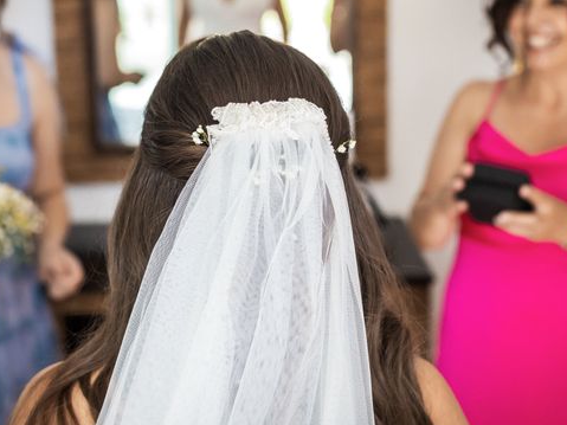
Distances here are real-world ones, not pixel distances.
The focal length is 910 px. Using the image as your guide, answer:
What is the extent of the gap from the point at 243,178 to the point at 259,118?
79 mm

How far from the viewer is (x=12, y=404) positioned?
2.52 m

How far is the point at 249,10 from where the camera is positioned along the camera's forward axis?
3220 millimetres

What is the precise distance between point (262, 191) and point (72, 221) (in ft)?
8.02

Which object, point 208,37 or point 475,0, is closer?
point 208,37

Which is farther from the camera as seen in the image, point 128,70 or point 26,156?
point 128,70

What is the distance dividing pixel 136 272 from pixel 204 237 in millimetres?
201

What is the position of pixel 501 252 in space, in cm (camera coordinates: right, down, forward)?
(55, 10, 233)

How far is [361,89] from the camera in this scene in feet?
10.9

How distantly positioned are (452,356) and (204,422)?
1.33m

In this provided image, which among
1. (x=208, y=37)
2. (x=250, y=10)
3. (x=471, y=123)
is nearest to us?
(x=208, y=37)

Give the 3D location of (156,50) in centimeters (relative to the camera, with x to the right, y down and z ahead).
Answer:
(-46, -59, 325)

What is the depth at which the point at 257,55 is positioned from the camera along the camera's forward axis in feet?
3.94

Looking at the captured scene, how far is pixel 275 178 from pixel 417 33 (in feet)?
7.47

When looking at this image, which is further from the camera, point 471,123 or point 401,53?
point 401,53

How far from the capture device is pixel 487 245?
2.35 metres

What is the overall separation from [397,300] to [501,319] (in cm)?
100

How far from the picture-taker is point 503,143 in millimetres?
2318

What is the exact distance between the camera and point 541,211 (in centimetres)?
209

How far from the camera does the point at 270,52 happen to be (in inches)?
47.4

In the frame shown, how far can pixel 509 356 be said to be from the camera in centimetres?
228

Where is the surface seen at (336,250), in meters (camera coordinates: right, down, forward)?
(0.07, 0.05, 1.20)

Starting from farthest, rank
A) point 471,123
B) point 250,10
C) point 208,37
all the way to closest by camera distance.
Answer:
point 250,10 > point 471,123 > point 208,37
